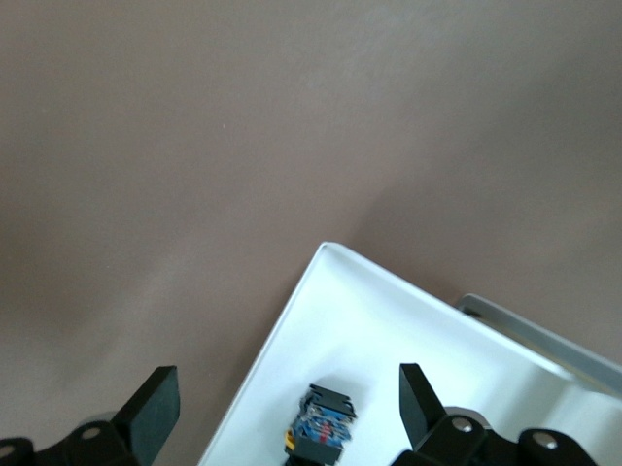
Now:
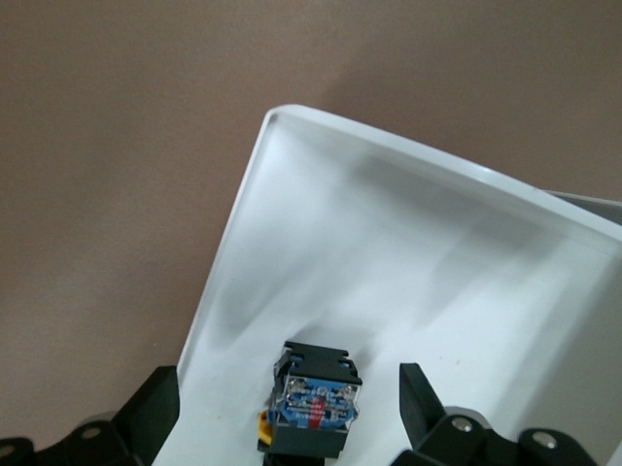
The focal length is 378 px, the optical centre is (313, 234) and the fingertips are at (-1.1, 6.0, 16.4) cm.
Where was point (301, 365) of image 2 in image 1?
[320, 399]
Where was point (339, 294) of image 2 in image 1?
[349, 358]
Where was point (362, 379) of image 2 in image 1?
[357, 415]
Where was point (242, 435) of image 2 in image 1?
[271, 445]
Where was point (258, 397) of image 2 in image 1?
[286, 420]
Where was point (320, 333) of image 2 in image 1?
[333, 382]
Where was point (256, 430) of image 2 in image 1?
[283, 440]
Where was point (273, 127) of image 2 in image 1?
[324, 252]
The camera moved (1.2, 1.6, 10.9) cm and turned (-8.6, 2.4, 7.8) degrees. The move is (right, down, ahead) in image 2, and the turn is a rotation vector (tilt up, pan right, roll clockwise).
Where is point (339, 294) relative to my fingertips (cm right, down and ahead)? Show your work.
In image 1: (349, 358)
Lens distortion: small
Without the rotation = (349, 358) rotated by (8.6, -2.4, -7.8) degrees = (344, 293)
Disparity in x = 344 - 339 = 5 px, too small to triangulate
Depth by eye ≈ 18.4 cm
Right of the camera = (x - centre x) × depth / focal length = (339 - 313) × 18.4 / 378 = 1.3 cm
Down from the camera = (y - centre y) × depth / focal length = (294 - 234) × 18.4 / 378 = 2.9 cm
From the fingertips = (right, down, depth) - fingertips = (1.3, 2.9, 18.4) - (-1.1, 6.0, 16.4) = (2.4, -3.1, 2.0) cm
Between the fingers? no
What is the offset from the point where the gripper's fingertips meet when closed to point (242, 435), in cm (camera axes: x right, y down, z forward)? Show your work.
In image 1: (271, 445)
Lens distortion: small
Without the rotation = (271, 445) rotated by (8.6, -2.4, -7.8) degrees = (282, 381)
Disparity in y = 381 - 435 = -54 px
Pixels from centre = 381 - 234 = 147 px
Depth = (focal length × move down - pixels from centre × move ahead) / disparity = (378 × 1.6 - 147 × 10.9) / (-54) = (604.8 - 1602.3) / (-54) = -997.5 / (-54) = 18.5 cm
Right of the camera = (x - centre x) × depth / focal length = (242 - 313) × 18.5 / 378 = -3.5 cm
Down from the camera = (y - centre y) × depth / focal length = (435 - 234) × 18.5 / 378 = 9.8 cm
From the fingertips = (right, down, depth) - fingertips = (-3.5, 9.8, 18.5) - (-1.1, 6.0, 16.4) = (-2.4, 3.8, 2.1) cm
Between the fingers? no
